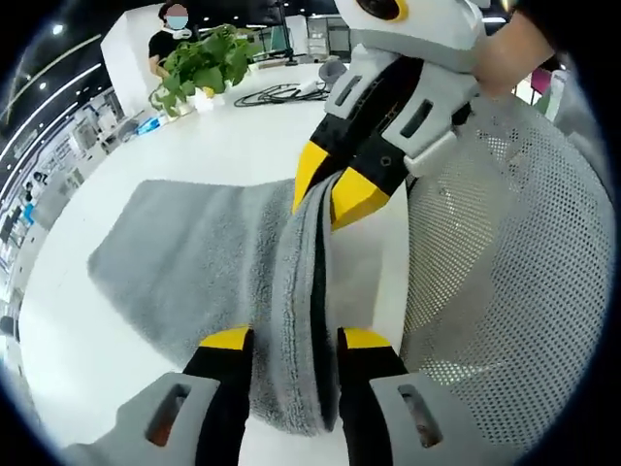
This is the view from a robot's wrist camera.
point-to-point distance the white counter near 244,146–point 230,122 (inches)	7
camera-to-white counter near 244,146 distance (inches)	13
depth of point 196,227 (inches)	8
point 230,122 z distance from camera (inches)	16
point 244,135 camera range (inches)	14
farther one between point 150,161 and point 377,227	point 150,161
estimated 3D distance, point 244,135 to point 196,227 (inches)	10
